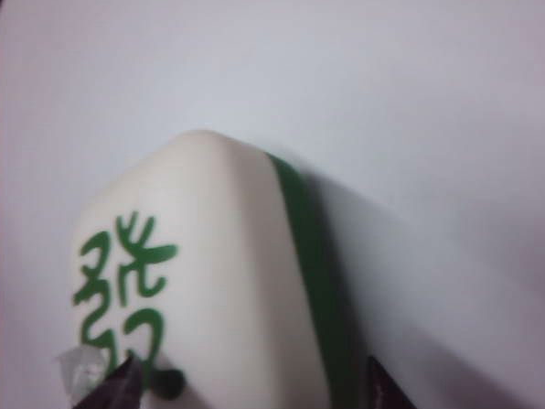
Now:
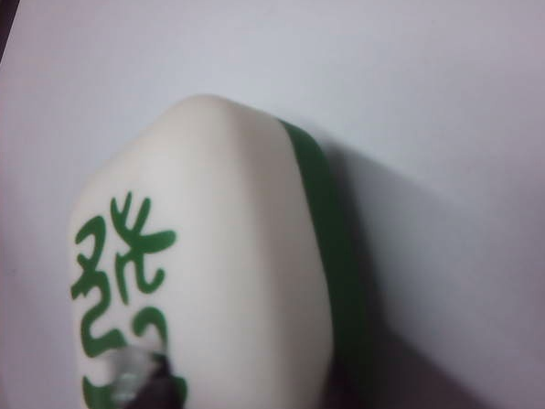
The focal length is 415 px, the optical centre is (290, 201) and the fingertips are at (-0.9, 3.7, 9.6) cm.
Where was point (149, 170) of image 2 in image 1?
[153, 193]
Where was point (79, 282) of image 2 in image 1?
[81, 290]
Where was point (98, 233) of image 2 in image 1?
[103, 247]
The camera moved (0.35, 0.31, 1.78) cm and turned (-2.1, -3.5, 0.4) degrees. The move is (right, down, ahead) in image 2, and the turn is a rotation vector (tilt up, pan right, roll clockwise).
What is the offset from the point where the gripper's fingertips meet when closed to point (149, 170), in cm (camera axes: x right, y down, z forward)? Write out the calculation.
Match in image 1: (153, 193)
Lens distortion: small
With the camera's turn undone = (153, 193) rotated by (2.1, 3.5, -0.4) degrees = (180, 179)
Disparity in x = 180 - 149 = 31 px
Pixels from centre = 180 - 290 = -110 px
Depth = (focal length · move right - pixels from centre · move ahead) / disparity = (415 · 0.35 - (-110) · 1.78) / 31 = (145.25 - (-195.8)) / 31 = 341.05 / 31 = 11.0 cm
Right of the camera = (x - centre x) · depth / focal length = (149 - 290) · 11.0 / 415 = -3.7 cm
Down from the camera = (y - centre y) · depth / focal length = (170 - 201) · 11.0 / 415 = -0.8 cm
From the fingertips = (right, down, depth) - fingertips = (-3.7, -0.8, 11.0) - (-0.9, 3.7, 9.6) = (-2.8, -4.5, 1.4) cm
If I closed now, would that point be between the fingertips? no
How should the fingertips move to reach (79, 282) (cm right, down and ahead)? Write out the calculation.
Match in image 1: (81, 290)
Lens distortion: small
With the camera's turn undone = (81, 290) rotated by (2.1, 3.5, -0.4) degrees = (114, 273)
Disparity in x = 114 - 79 = 35 px
Pixels from centre = 114 - 290 = -176 px
Depth = (focal length · move right - pixels from centre · move ahead) / disparity = (415 · 0.35 - (-176) · 1.78) / 35 = (145.25 - (-313.28)) / 35 = 458.53 / 35 = 13.1 cm
Right of the camera = (x - centre x) · depth / focal length = (79 - 290) · 13.1 / 415 = -6.7 cm
Down from the camera = (y - centre y) · depth / focal length = (282 - 201) · 13.1 / 415 = 2.6 cm
From the fingertips = (right, down, depth) - fingertips = (-6.7, 2.6, 13.1) - (-0.9, 3.7, 9.6) = (-5.8, -1.1, 3.5) cm
If I closed now, would that point be between the fingertips? no
